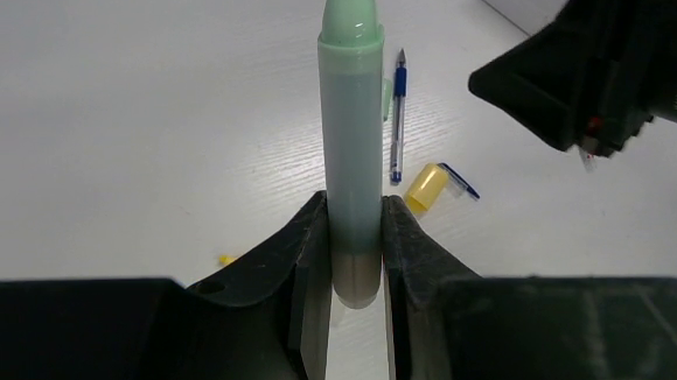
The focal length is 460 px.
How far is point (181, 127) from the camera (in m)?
0.373
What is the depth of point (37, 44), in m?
0.367
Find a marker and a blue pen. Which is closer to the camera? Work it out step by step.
Marker: pixel (351, 40), depth: about 9.2 cm
Blue pen: pixel (400, 75), depth: about 43.3 cm
Compare the depths: 9.2 < 43.3
Answer: marker
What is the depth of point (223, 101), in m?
0.389
